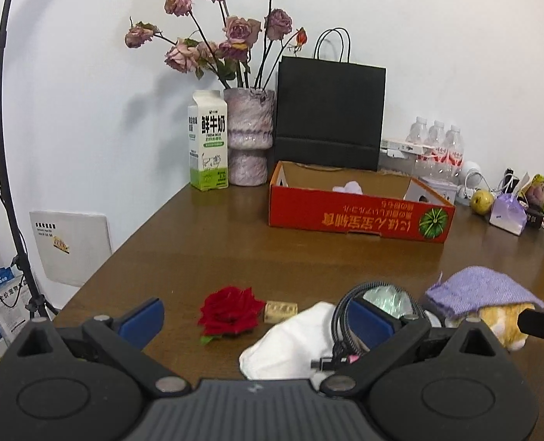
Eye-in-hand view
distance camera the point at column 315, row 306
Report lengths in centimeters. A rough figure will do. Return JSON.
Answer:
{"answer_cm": 27}
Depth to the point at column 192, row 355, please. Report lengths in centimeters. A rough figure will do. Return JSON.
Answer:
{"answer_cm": 22}
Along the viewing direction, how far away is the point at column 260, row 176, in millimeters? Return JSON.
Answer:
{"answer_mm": 716}
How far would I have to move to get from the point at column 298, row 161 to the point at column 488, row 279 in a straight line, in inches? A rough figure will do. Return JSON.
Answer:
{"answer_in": 21}
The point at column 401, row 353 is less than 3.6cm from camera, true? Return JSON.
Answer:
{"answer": false}
